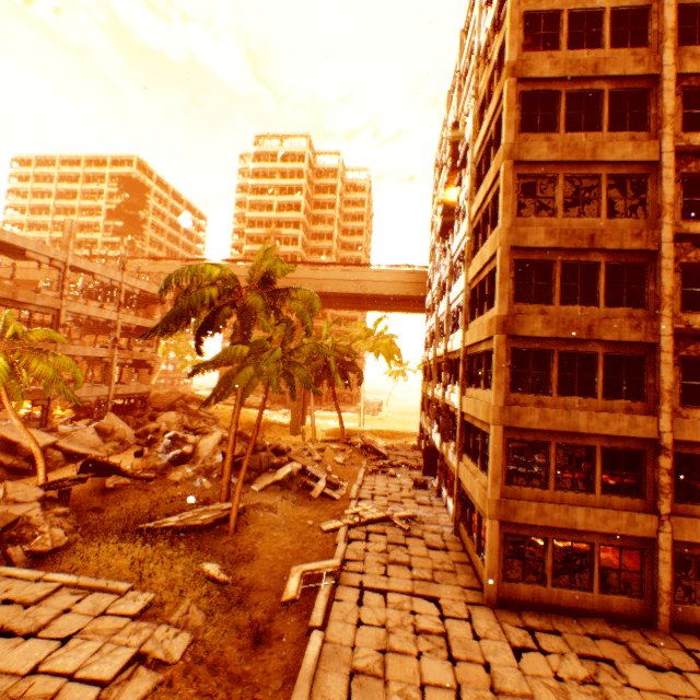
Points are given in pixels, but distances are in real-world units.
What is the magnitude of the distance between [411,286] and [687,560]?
1220 inches

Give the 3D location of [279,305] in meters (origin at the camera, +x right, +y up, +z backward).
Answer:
(-3.13, 1.96, -15.52)

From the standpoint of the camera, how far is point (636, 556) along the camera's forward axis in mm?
14555

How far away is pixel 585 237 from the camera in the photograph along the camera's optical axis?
1159cm

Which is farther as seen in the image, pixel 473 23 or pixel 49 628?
pixel 473 23

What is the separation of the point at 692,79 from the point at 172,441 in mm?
30548

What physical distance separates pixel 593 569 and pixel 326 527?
32.6 ft

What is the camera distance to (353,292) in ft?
134

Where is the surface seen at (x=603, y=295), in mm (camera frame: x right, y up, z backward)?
(8365, 1789, -11562)

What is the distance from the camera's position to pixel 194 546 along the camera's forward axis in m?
13.1

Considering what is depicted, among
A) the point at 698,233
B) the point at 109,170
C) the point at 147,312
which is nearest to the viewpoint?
the point at 698,233

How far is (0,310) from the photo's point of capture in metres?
62.8

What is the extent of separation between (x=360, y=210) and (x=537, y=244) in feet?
207

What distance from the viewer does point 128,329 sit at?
34562 millimetres

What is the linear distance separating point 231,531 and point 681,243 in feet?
62.8

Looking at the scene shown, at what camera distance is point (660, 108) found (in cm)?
1159

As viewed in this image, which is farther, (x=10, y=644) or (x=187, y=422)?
(x=187, y=422)

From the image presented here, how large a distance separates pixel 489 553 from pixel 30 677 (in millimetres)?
11538

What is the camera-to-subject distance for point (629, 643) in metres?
9.70

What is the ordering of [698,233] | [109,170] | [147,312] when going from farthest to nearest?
[109,170] → [147,312] → [698,233]

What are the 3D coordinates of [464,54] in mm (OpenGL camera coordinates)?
(7042, 18227, -21562)

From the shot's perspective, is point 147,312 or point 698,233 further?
point 147,312

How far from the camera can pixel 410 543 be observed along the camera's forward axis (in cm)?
1497
